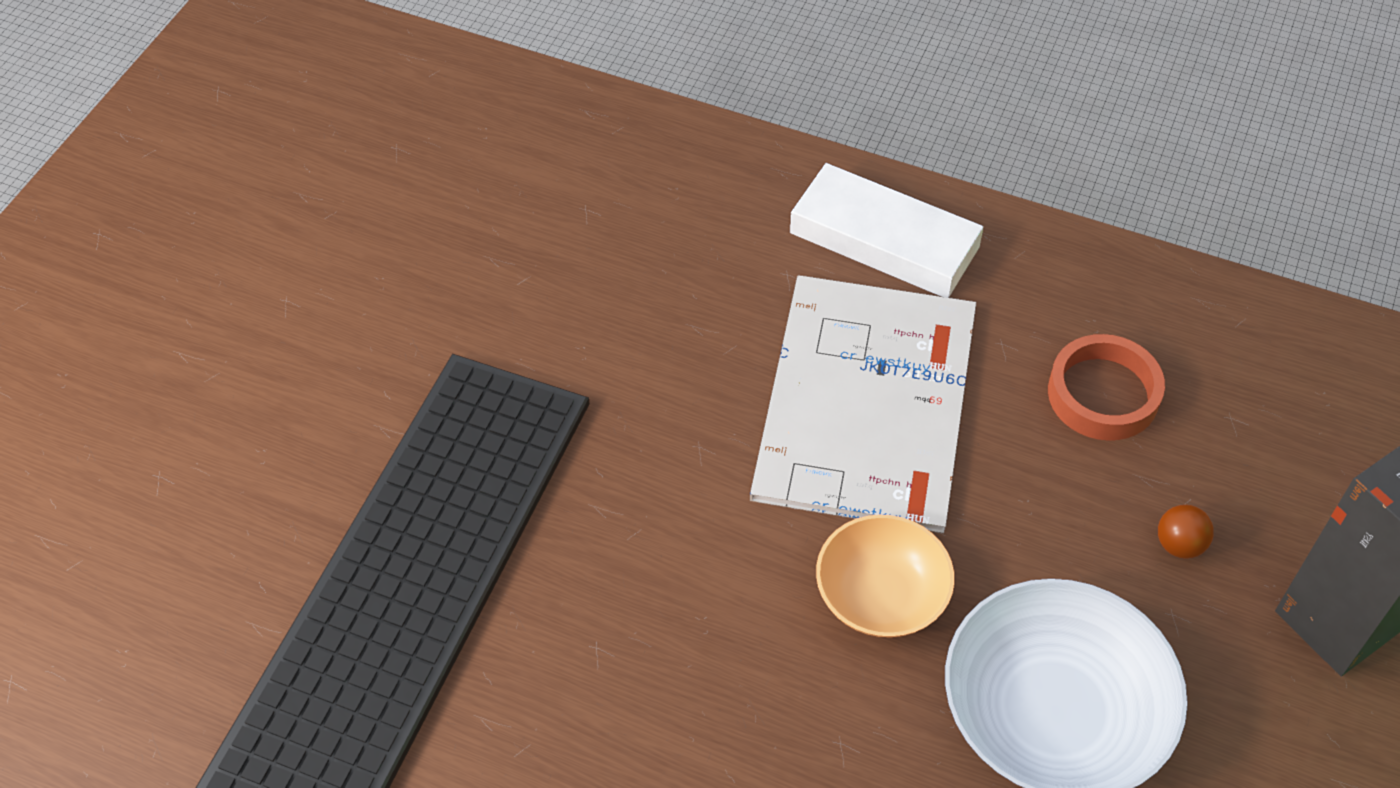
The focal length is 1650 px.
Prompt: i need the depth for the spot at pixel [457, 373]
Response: approximately 1.42 meters

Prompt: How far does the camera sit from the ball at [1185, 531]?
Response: approximately 1.29 meters

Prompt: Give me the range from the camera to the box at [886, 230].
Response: approximately 1.49 meters

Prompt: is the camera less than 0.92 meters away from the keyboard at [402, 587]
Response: no

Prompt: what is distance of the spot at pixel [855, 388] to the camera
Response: approximately 1.41 meters

